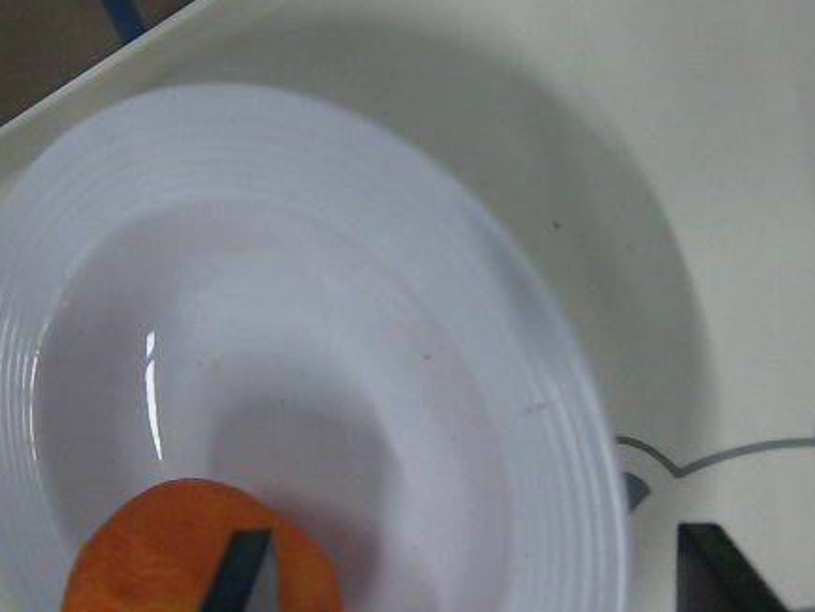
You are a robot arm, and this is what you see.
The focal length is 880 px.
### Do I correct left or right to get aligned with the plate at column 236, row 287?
left

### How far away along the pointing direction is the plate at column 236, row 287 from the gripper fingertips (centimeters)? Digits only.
11.0

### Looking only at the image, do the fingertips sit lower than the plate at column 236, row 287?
yes

